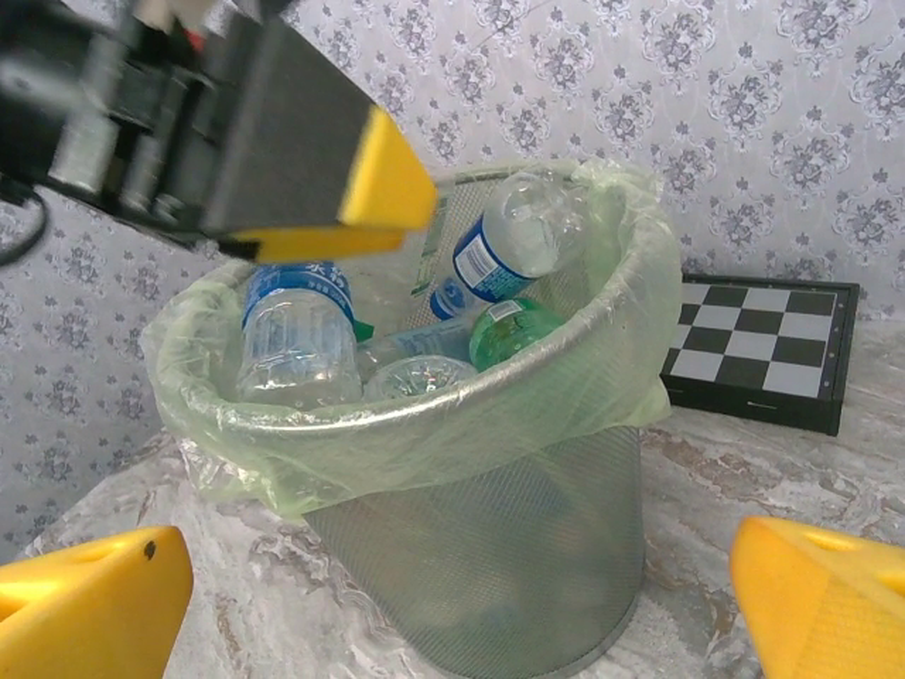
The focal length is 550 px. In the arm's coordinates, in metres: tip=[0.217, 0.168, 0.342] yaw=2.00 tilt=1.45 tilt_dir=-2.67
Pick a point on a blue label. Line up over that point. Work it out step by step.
Blue label: at (299, 283)
Where the gripper would land: below the picture
Gap right in the picture ≈ -0.100 m
Gap up in the picture ≈ 0.215 m
Picture right, in the arm's axes = (cos(yaw), sin(yaw)) = (cos(2.00), sin(2.00)) = (-0.416, 0.909)
Picture up, in the arm's axes = (-sin(yaw), cos(yaw)) = (-0.909, -0.416)
Move = gap right × picture right + gap up × picture up = -0.100 × (-0.416, 0.909) + 0.215 × (-0.909, -0.416) = (-0.154, -0.180) m
Goal = tip + move = (0.217, 0.168) + (-0.154, -0.180) = (0.063, -0.012) m
Length of the move = √((-0.154)² + (-0.180)²) = 0.237 m
Lined up before moving (within 0.02 m)? 0.237 ≥ 0.02, so no
